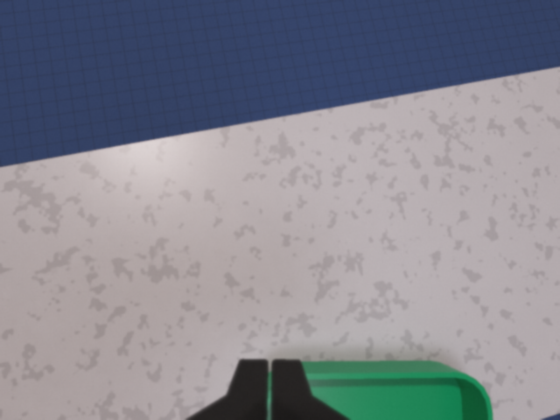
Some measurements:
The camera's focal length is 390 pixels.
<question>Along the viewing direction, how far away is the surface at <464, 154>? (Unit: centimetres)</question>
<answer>24.2 centimetres.</answer>
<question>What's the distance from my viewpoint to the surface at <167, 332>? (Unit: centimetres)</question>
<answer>20.6 centimetres, roughly.</answer>
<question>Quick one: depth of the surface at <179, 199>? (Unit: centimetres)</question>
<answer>Roughly 21.8 centimetres from the viewpoint.</answer>
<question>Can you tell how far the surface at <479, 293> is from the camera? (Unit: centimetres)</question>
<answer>The camera is 22.9 centimetres from the surface at <479, 293>.</answer>
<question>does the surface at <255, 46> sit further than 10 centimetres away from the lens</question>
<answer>Yep</answer>
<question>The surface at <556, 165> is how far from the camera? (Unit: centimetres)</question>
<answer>Roughly 24.8 centimetres.</answer>
